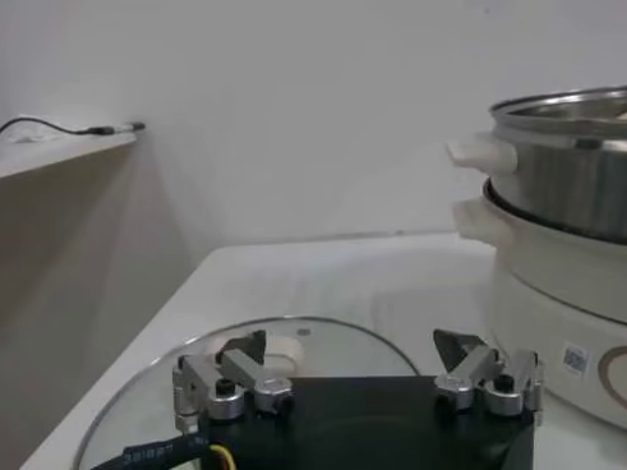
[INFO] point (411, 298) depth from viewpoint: 50.1cm
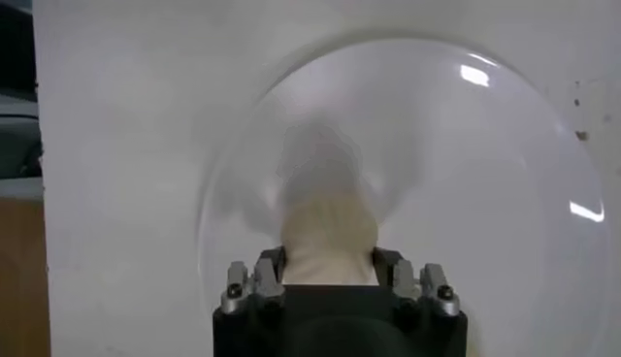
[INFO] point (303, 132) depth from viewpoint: 23.8cm
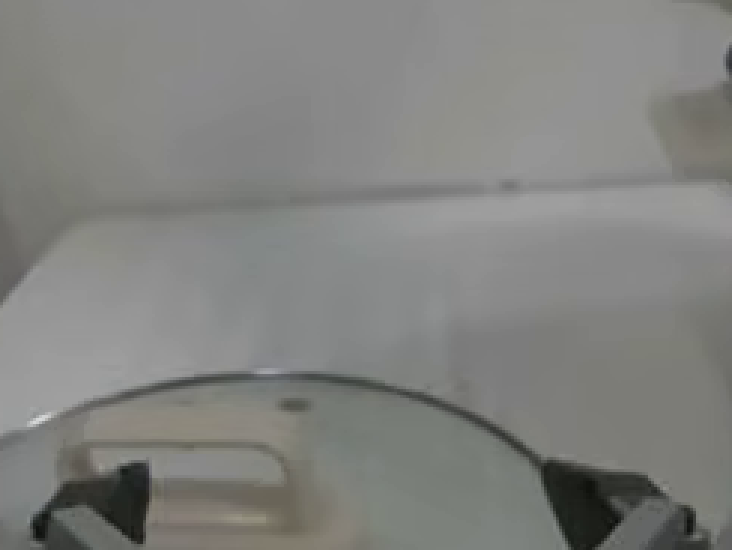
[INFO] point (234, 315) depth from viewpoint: 55.0cm
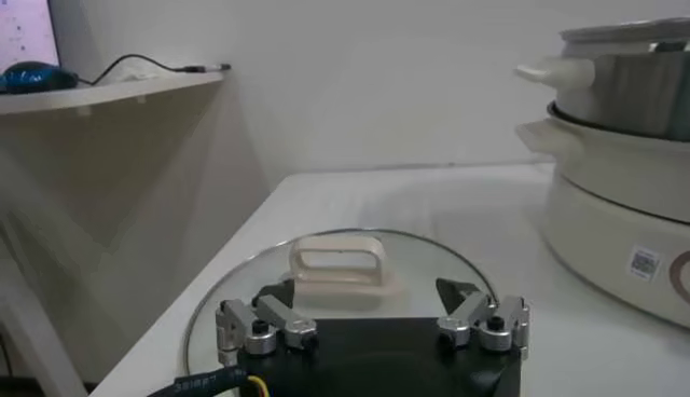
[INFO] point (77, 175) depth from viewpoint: 77.5cm
